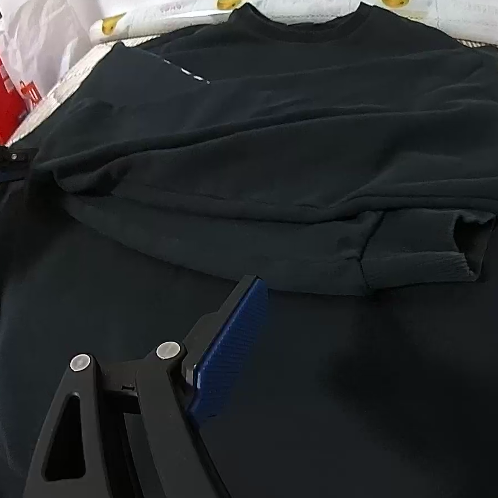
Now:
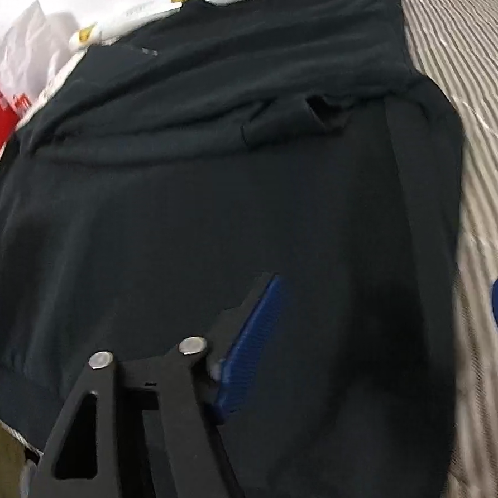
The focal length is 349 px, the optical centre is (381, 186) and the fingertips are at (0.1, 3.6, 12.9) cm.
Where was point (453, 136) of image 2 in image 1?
out of view
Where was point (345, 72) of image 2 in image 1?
[479, 180]
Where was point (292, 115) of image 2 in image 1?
[425, 249]
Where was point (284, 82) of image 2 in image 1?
[406, 187]
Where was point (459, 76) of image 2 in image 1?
out of view
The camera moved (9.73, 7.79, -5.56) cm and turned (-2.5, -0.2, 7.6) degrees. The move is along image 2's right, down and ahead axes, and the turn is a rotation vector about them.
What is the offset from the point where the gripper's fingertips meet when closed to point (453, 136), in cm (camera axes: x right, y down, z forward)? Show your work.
Match in image 1: out of view, so can't triangulate
Depth ≈ 25.1 cm
Right of the camera = (x − centre x) × depth ÷ focal length = (453 − 381) × 25.1 ÷ 349 = 5.2 cm
Down from the camera = (y − centre y) × depth ÷ focal length = (136 − 186) × 25.1 ÷ 349 = -3.6 cm
Offset = (right, down, depth) − fingertips = (5.2, -3.6, 25.1) − (0.1, 3.6, 12.9) = (5.1, -7.2, 12.2) cm
Between the fingers? no
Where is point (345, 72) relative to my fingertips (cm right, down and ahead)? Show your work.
Match in image 1: (479, 180)
Lens distortion: small
Without the rotation = (479, 180) rotated by (2.5, 0.2, -7.6) degrees = (478, 152)
Disparity in x = 478 − 345 = 133 px
Pixels from centre = 478 − 381 = 97 px
Depth = (focal length × move right − pixels from centre × move ahead) ÷ disparity = (349 × 9.73 − 97 × (-5.56)) ÷ 133 = (3395.77 − (-539.32)) ÷ 133 = 3935.09 ÷ 133 = 29.6 cm
Right of the camera ≈ -3.2 cm
Down from the camera ≈ -10.1 cm
Offset = (right, down, depth) − fingertips = (-3.2, -10.1, 29.6) − (0.1, 3.6, 12.9) = (-3.3, -13.7, 16.7) cm
Between the fingers? no
